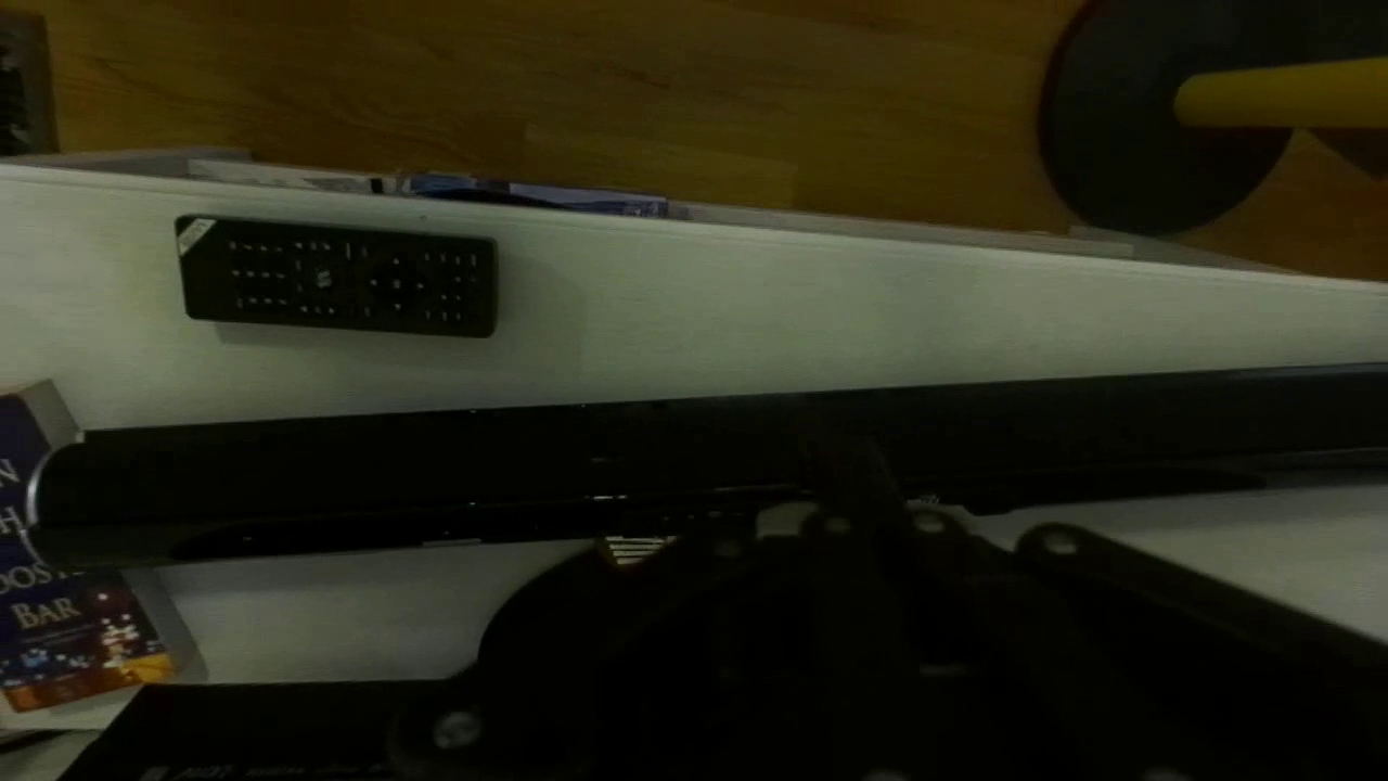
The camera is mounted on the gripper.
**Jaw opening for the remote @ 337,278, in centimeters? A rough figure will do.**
6 cm

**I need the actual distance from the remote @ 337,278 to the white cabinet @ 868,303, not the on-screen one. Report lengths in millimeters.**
The distance is about 301 mm.

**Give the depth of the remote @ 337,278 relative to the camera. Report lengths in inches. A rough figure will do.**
The remote @ 337,278 sits about 17 in away.

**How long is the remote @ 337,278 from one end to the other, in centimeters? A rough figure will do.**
About 16 cm.

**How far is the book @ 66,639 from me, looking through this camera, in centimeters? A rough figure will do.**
About 48 cm.

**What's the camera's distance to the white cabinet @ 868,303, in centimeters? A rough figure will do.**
Around 47 cm.

